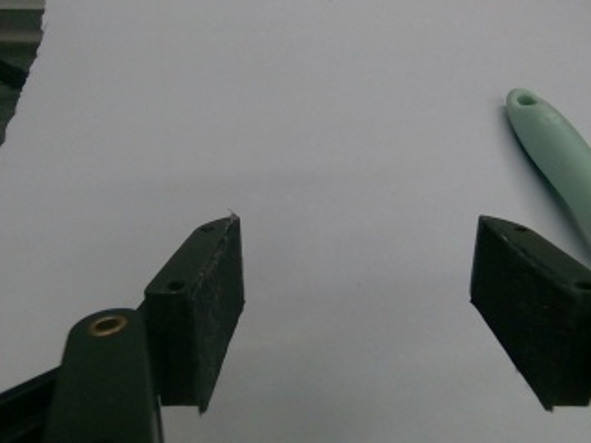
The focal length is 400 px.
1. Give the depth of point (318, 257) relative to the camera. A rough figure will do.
Maybe 17 cm.
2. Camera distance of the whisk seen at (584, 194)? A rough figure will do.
Looks like 18 cm.
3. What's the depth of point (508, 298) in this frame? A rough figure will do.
Its depth is about 8 cm.
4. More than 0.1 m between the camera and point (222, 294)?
no
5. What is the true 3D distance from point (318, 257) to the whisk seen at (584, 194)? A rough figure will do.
~13 cm
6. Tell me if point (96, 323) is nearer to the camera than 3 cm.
no
